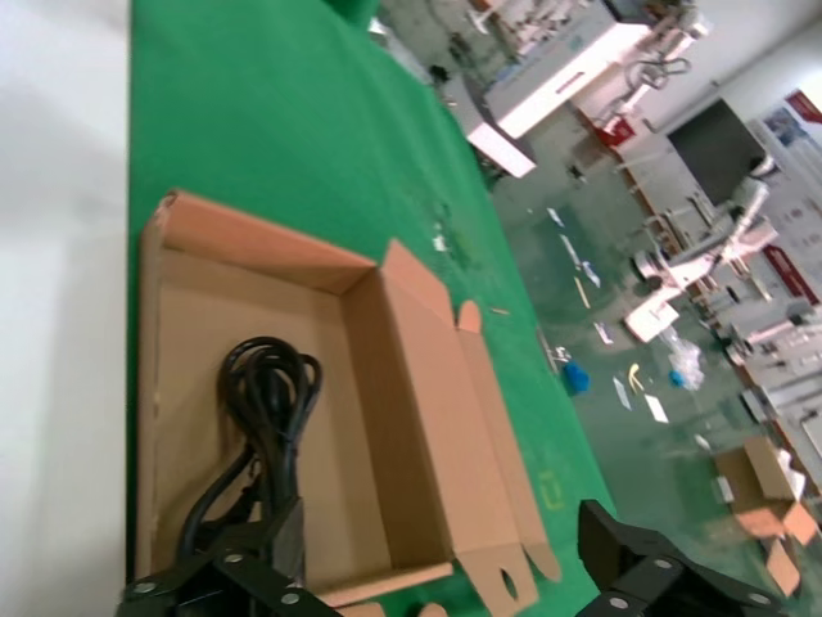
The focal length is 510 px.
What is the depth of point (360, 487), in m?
0.370
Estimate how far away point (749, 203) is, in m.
4.630
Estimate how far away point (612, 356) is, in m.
3.311
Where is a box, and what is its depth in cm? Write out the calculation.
Pixel: (766, 508)
Edge pixels: (735, 514), (789, 484)
Size in the image = √((789 − 735)² + (514 − 484)²) = 62 px
Physical size ≈ 39.9 cm
Distance from the camera = focal length × physical size / size in the image = 510 × 39.9 / 62 = 328.2 cm
